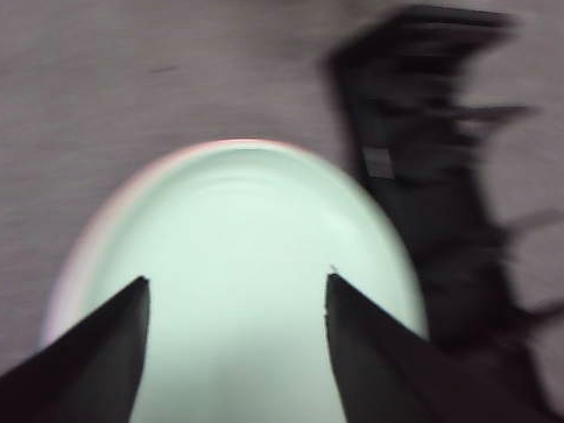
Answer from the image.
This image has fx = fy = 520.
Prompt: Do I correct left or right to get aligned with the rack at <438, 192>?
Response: right

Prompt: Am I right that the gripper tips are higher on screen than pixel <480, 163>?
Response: no

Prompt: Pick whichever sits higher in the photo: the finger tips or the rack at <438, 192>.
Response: the rack at <438, 192>

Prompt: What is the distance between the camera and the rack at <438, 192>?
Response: 38.6 cm

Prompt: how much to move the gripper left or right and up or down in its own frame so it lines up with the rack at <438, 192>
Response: 14.8 cm right, 8.5 cm down

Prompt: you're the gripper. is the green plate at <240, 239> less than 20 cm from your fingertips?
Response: yes

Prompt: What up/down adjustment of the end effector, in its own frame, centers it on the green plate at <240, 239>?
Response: 7.2 cm down

